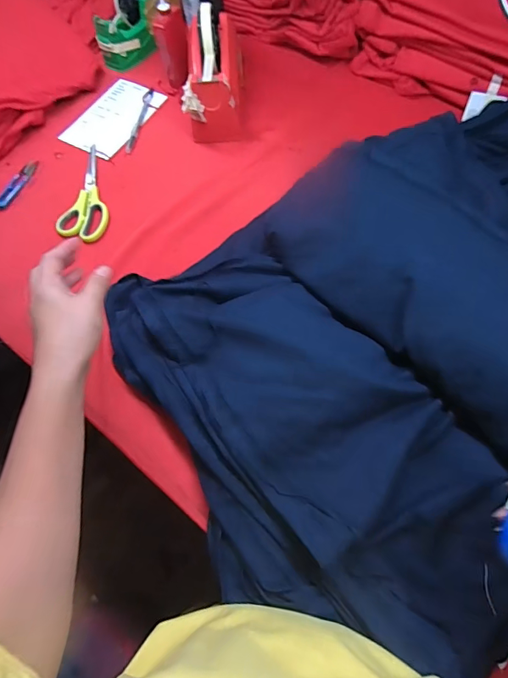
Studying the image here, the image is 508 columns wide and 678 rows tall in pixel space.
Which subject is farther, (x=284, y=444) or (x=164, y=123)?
(x=164, y=123)

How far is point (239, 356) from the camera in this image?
0.418m

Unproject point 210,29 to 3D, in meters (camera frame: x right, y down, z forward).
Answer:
(-0.062, -0.446, 0.592)

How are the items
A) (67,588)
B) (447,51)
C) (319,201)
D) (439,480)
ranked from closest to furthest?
(67,588) → (439,480) → (319,201) → (447,51)

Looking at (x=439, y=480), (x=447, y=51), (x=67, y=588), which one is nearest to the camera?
(x=67, y=588)

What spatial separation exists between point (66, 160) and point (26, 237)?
0.147 meters

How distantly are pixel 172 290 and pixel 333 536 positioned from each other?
30.8cm

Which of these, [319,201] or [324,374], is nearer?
[324,374]

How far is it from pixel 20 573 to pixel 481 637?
0.374 m

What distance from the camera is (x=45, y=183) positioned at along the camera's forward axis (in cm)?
65.1

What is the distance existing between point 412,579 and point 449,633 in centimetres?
4.8

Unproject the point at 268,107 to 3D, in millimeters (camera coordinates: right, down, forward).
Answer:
(23, -372, 657)

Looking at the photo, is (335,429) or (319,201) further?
(319,201)

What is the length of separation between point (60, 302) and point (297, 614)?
0.326m

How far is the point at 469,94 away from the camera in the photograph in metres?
0.596

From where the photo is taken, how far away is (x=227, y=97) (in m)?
0.590

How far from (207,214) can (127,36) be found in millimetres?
396

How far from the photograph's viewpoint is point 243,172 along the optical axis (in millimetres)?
615

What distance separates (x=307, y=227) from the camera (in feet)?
1.459

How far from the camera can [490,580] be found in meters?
0.351

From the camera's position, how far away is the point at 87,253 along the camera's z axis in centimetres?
58.4

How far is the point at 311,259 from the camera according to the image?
0.440 meters

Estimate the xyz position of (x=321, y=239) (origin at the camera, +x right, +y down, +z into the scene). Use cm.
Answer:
(7.2, -10.7, 43.7)
